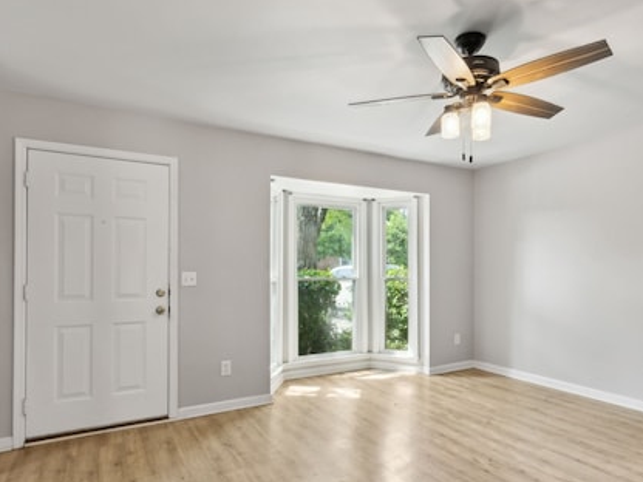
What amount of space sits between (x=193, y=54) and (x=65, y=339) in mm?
2193

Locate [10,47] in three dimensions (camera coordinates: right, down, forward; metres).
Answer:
(-1.71, -1.06, 2.72)

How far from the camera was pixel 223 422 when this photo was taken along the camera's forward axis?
3543 millimetres

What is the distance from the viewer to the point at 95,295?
3.45 m

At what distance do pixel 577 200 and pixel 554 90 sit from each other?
1.60 m

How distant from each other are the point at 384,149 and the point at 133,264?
2.55 meters

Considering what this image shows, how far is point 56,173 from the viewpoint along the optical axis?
134 inches

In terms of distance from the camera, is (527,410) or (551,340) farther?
(551,340)

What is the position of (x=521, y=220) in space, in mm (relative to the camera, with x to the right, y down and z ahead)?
(2194, -222, 4754)

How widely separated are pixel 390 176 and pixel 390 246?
93cm

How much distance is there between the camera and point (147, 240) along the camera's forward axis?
364cm

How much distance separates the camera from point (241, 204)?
4.04 meters

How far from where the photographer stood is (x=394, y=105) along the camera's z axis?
3330mm

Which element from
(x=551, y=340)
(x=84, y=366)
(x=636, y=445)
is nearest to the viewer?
(x=636, y=445)

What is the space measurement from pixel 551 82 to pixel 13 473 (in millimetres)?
4134

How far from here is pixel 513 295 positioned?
478 cm

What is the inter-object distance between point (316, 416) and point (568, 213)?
308cm

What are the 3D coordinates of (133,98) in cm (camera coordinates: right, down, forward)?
(-132, -100, 340)

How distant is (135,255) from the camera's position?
11.8 ft

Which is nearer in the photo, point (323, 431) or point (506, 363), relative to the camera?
point (323, 431)

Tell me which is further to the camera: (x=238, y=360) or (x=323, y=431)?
(x=238, y=360)

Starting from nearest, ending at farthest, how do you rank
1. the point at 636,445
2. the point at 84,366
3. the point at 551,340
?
the point at 636,445 < the point at 84,366 < the point at 551,340

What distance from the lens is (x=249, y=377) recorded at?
3977 millimetres
